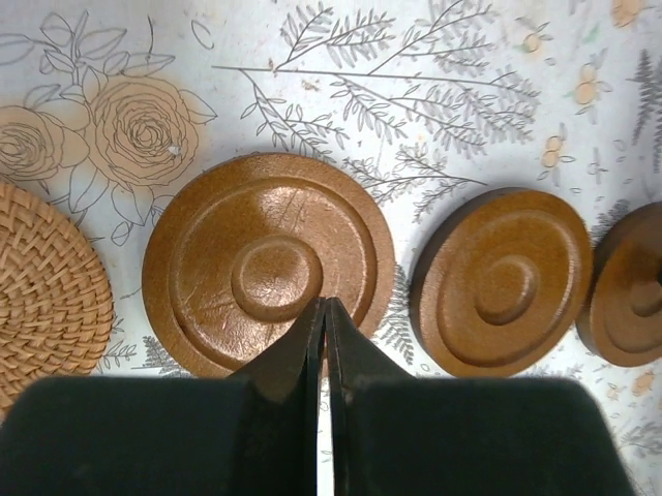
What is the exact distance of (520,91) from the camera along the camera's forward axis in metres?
0.194

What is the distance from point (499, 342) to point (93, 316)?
20.1 cm

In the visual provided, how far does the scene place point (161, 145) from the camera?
0.509ft

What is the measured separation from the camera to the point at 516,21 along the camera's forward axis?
184 millimetres

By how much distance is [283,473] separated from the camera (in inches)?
2.37

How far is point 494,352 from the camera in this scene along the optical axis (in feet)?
0.741

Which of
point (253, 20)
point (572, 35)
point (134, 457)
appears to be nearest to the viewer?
point (134, 457)

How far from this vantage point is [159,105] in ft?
0.496

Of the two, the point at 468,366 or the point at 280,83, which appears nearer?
the point at 280,83

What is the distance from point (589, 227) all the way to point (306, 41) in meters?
0.189

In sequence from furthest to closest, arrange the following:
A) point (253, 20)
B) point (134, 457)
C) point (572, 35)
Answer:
point (572, 35), point (253, 20), point (134, 457)

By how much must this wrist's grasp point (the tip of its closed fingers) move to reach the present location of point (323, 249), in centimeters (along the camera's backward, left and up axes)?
(-3.0, 0.1, 2.0)

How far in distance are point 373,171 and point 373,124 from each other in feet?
0.067

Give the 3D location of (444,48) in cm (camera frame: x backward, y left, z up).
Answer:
(-17.7, -4.9, 9.1)

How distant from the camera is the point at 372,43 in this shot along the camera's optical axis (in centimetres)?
16.8

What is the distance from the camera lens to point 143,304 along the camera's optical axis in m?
0.170

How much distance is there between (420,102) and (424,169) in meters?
0.030

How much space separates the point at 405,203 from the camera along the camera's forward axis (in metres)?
0.193

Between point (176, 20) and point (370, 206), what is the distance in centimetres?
10.2

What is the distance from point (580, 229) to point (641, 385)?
0.538 ft

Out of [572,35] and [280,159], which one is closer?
[280,159]

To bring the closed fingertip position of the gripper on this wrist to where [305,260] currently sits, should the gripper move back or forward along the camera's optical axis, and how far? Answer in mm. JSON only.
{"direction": "forward", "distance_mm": 30}

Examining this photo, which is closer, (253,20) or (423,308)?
(253,20)

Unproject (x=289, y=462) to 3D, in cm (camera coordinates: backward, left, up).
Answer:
(-6.1, 0.7, -3.2)

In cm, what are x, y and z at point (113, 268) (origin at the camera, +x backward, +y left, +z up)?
(-16.2, 9.0, -0.6)

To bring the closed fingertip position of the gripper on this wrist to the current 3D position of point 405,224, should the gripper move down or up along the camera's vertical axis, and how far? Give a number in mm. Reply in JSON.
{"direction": "up", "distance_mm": 33}

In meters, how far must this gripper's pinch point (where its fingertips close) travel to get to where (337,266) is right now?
0.036
